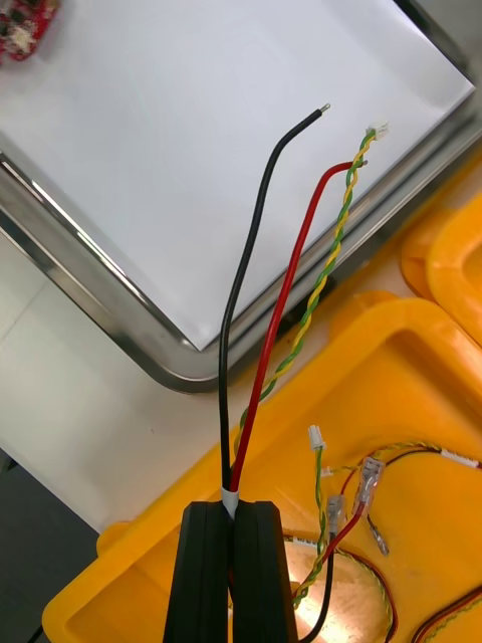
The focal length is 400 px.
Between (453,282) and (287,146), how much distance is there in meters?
0.119

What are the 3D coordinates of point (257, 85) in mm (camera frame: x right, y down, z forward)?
(14, -132, 220)

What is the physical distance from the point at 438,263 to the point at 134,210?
0.173 metres

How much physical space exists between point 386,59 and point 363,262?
0.362ft

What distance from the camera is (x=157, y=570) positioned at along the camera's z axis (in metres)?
0.307

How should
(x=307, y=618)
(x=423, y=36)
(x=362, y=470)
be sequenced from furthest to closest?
1. (x=307, y=618)
2. (x=362, y=470)
3. (x=423, y=36)

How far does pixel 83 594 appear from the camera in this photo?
23.9 centimetres

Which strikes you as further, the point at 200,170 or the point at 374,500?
the point at 374,500

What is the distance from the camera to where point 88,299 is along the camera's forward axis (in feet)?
0.756

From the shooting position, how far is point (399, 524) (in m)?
0.272

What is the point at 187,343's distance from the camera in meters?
0.257

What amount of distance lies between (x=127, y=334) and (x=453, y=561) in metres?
0.272

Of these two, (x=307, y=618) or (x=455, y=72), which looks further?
(x=307, y=618)

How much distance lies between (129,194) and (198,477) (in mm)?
170

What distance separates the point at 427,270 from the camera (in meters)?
0.171

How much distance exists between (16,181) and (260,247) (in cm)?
15.7

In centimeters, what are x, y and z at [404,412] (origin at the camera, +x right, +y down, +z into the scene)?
(11.0, 5.9, 25.4)

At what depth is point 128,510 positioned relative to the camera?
0.301m

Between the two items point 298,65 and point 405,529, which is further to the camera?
point 405,529

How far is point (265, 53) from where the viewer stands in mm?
216

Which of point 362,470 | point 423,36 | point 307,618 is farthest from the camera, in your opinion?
point 307,618

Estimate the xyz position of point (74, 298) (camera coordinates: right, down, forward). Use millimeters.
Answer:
(-92, -13, 230)

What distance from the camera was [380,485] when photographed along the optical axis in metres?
0.267
